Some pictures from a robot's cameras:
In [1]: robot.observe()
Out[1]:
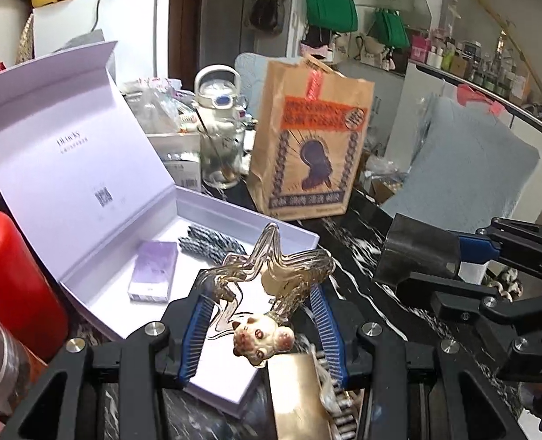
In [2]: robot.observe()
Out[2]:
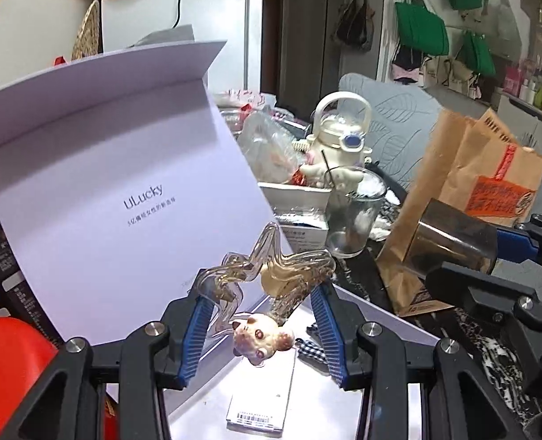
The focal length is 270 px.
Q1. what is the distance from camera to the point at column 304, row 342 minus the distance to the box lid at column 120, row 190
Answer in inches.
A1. 3.1in

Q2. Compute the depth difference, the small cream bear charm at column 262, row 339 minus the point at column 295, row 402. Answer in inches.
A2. -5.1in

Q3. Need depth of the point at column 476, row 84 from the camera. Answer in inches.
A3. 65.7in

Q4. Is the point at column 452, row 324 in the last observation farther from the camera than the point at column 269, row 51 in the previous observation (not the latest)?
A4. No

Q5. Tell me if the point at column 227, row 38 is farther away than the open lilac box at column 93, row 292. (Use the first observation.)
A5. Yes

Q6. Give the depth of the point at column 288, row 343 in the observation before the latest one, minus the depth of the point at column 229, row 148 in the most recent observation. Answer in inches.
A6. -6.5in

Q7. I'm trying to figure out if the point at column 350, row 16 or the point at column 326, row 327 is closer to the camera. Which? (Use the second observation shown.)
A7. The point at column 326, row 327

